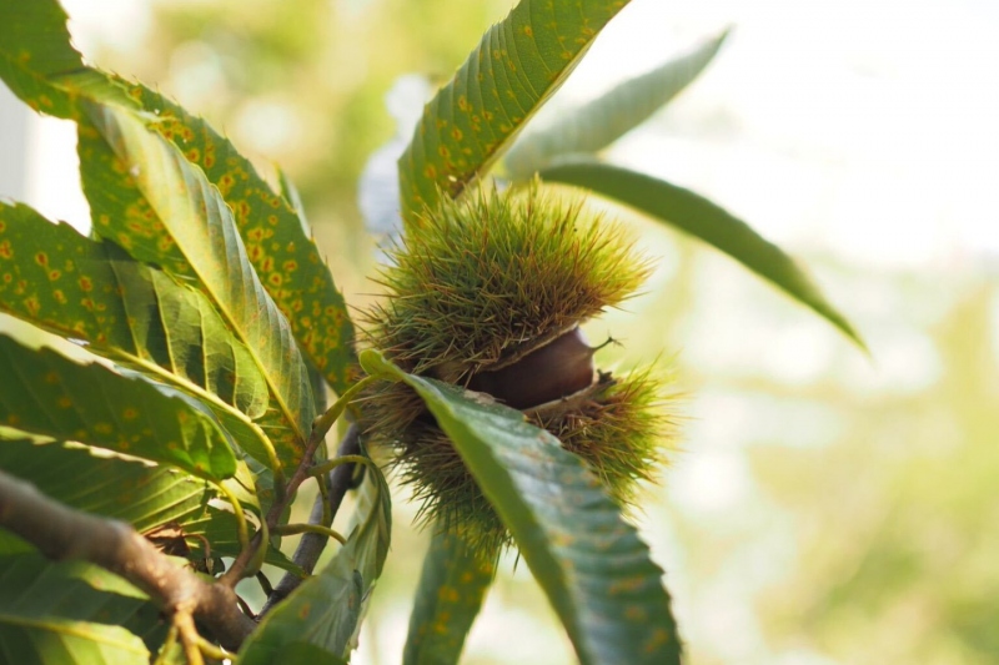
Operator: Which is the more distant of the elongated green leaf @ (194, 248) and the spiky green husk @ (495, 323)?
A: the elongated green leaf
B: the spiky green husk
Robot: B
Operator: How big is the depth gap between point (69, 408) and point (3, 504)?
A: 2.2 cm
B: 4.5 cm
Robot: B
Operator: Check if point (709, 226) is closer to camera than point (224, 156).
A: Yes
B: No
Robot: B
